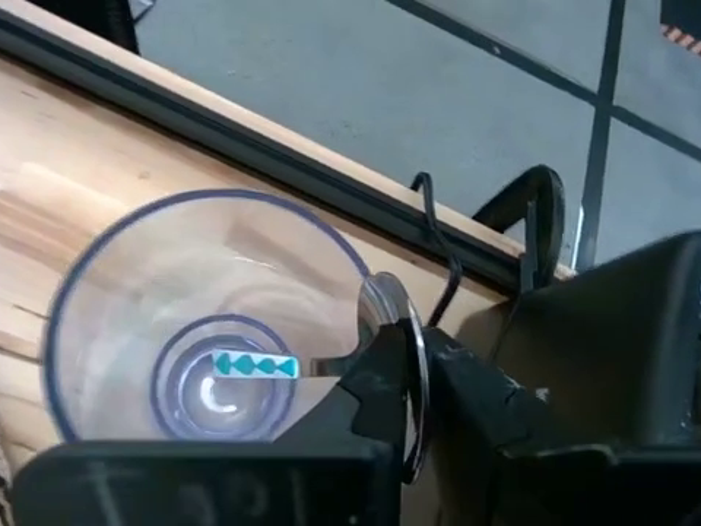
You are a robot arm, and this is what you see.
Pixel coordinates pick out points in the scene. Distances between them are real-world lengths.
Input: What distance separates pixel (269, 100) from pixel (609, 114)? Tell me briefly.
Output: Roughly 1259 mm in a straight line.
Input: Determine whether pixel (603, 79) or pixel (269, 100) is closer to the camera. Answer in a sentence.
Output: Pretty sure it's pixel (269, 100).
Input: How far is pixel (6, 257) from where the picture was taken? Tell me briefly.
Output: Maybe 252 mm.
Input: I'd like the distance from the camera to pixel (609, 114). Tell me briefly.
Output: Roughly 1720 mm.
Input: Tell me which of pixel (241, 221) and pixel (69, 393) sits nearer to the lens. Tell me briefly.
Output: Going with pixel (69, 393).
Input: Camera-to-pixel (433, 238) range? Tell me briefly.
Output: Depth: 320 mm.
